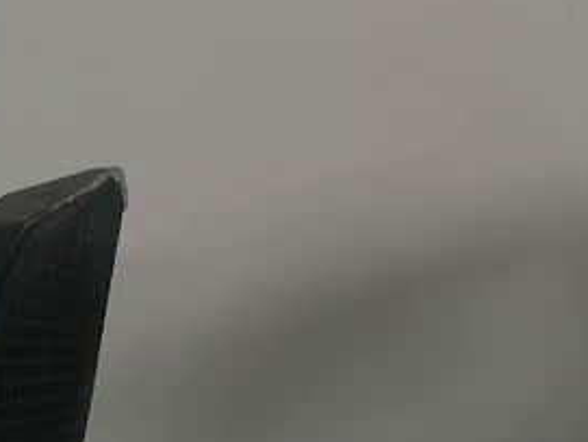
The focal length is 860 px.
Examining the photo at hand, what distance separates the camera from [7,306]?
7.1cm

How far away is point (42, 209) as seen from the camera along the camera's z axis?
0.082 metres

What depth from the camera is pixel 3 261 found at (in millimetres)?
72

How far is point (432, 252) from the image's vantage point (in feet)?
0.421

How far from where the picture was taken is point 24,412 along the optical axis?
2.89 inches
